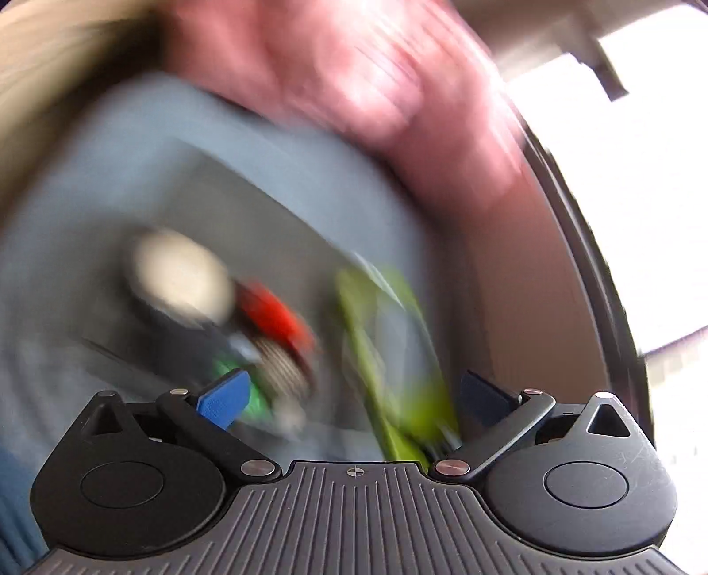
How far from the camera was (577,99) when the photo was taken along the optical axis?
0.88m

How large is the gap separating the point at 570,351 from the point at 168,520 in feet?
2.36

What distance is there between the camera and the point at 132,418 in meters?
0.07

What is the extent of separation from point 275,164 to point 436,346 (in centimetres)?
51.1

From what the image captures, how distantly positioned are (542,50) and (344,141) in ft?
3.23

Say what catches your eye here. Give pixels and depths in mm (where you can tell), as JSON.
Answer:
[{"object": "white disc", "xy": [182, 273]}, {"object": "grey tray", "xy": [248, 194], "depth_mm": 497}]

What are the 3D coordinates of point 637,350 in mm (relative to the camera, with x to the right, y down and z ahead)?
(585, 118, 493)

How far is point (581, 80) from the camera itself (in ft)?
2.91

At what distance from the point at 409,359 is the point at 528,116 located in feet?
3.61

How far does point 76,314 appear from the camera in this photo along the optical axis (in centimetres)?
24.8

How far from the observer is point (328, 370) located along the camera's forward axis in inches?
19.11

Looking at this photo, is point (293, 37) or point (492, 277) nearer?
point (293, 37)

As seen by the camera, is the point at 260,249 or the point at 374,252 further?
the point at 374,252

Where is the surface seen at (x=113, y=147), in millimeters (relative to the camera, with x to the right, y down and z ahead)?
(-331, -199, 323)

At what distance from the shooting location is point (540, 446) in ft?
0.21

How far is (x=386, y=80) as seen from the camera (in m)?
0.56

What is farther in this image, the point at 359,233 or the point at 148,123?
the point at 359,233

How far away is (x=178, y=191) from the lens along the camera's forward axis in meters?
0.39
